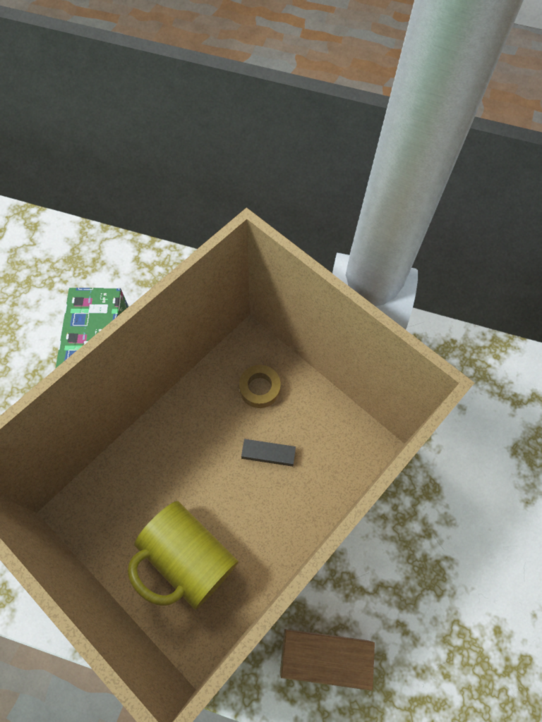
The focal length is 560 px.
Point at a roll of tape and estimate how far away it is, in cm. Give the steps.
Position in the image: (253, 375)
Opposite edges: (260, 365), (260, 407)
Size in pixels = 407 - 365 = 42 px
True size ≈ 5.8 cm
Distance from the camera = focal length × true size / size in pixels = 560 × 5.8 / 42 = 77.3 cm
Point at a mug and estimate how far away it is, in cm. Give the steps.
Position in the image: (181, 557)
Opposite edges: (141, 531), (208, 597)
Size in pixels = √((208 - 141)² + (597 - 531)²) = 94 px
True size ≈ 10.2 cm
Distance from the camera = focal length × true size / size in pixels = 560 × 10.2 / 94 = 60.8 cm
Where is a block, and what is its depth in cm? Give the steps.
Position in the image: (327, 659)
Opposite edges: (281, 653), (373, 665)
Size in pixels = √((373 - 281)² + (665 - 653)²) = 93 px
True size ≈ 9.8 cm
Distance from the camera = focal length × true size / size in pixels = 560 × 9.8 / 93 = 59.0 cm
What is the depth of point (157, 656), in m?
0.585
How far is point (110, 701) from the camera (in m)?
1.378
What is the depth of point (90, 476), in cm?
70.2
